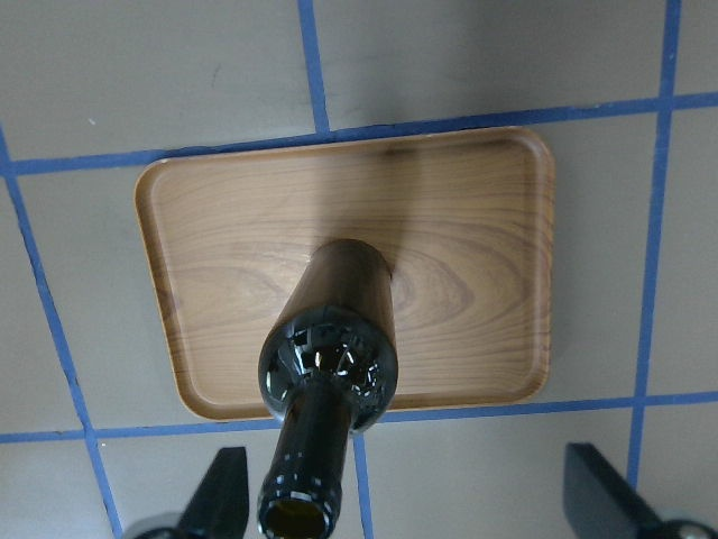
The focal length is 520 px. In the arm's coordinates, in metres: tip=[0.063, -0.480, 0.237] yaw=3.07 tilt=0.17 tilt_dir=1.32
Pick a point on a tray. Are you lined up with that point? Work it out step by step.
Tray: at (454, 207)
Spot straight below the gripper: (388, 256)
Error right in the picture ≈ 0.049 m
Error up in the picture ≈ 0.038 m
Picture right, in the arm's axes = (cos(yaw), sin(yaw)) = (cos(3.07), sin(3.07)) = (-0.997, 0.072)
Picture up, in the arm's axes = (-sin(yaw), cos(yaw)) = (-0.072, -0.997)
Move = error right · picture right + error up · picture up = 0.049 · (-0.997, 0.072) + 0.038 · (-0.072, -0.997) = (-0.052, -0.034) m
New position = tip + move = (0.063, -0.480) + (-0.052, -0.034) = (0.011, -0.514) m
Length of the move = √((-0.052)² + (-0.034)²) = 0.062 m
Lined up (within 0.02 m)? 0.062 ≥ 0.02, so no
